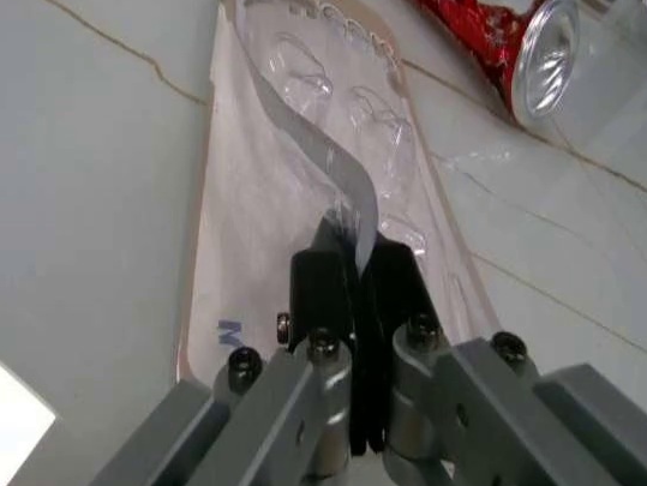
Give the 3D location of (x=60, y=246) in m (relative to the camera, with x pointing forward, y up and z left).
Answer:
(0.105, -0.001, 0.075)

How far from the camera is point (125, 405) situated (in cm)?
9.4

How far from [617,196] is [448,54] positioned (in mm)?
130

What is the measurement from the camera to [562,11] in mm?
223

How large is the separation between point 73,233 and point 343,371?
8.3cm

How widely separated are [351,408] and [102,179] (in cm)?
9.3

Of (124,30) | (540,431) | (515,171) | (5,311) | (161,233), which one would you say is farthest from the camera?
(515,171)

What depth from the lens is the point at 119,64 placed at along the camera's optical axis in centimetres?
14.5

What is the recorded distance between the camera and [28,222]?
0.105 m

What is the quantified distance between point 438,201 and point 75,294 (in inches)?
5.67

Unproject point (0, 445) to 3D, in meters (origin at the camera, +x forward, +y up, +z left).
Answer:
(0.082, -0.034, 0.072)

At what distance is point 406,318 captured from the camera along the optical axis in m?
0.101

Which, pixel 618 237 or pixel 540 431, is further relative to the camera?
pixel 618 237

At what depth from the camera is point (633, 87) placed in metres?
0.383

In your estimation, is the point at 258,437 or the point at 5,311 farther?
the point at 5,311

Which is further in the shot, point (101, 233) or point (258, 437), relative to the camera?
point (101, 233)

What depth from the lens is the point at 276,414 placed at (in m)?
0.072

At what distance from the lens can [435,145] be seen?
0.672 ft

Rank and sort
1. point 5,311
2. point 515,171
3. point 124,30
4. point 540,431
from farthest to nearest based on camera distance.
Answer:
point 515,171 > point 124,30 > point 5,311 > point 540,431

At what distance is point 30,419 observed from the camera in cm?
8.6

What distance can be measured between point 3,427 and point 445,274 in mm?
146

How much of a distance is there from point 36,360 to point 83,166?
0.163ft

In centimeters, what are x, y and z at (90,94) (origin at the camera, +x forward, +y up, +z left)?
(13.3, 4.0, 8.4)
